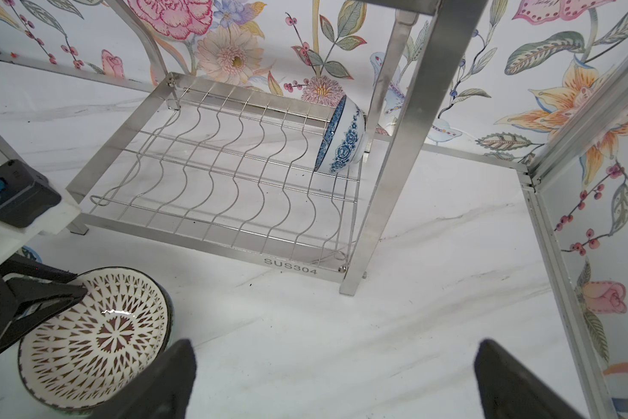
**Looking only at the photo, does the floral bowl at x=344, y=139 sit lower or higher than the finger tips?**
higher

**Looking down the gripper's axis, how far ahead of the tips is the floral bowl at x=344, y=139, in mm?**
319 mm

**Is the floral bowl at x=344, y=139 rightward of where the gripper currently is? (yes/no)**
yes

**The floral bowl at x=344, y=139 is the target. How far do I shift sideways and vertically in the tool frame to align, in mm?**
21 mm to the right / 30 mm down

